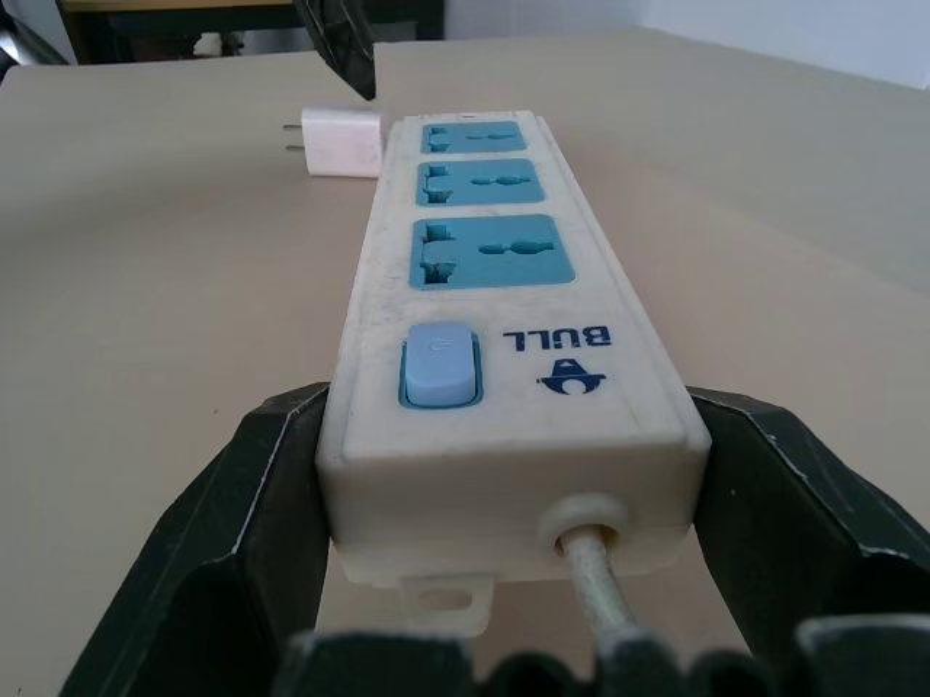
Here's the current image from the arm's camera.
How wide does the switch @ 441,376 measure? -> 1.0 cm
